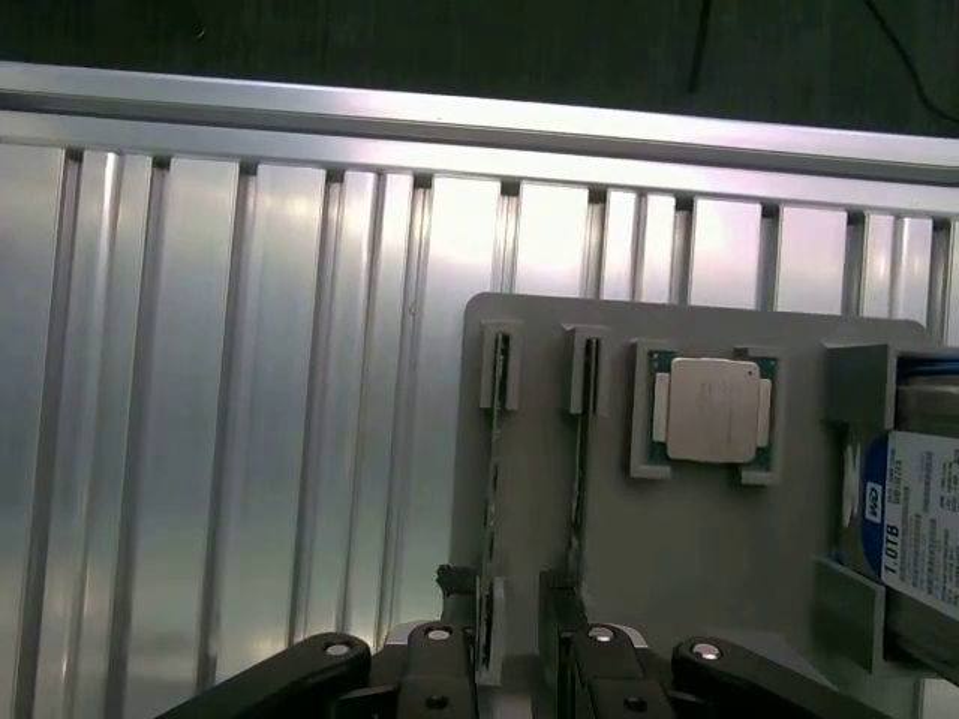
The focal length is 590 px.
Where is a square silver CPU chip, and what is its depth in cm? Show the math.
Location: (714, 393)
Endpoints: (708, 462), (717, 358)
Span in the image = √((717 - 708)² + (462 - 358)²) = 104 px
Actual span ≈ 4.4 cm
Depth = focal length × actual span / span in the image = 590 × 4.4 / 104 = 25.0 cm
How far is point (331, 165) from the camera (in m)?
0.27
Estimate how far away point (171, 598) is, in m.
0.26
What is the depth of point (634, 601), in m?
0.26
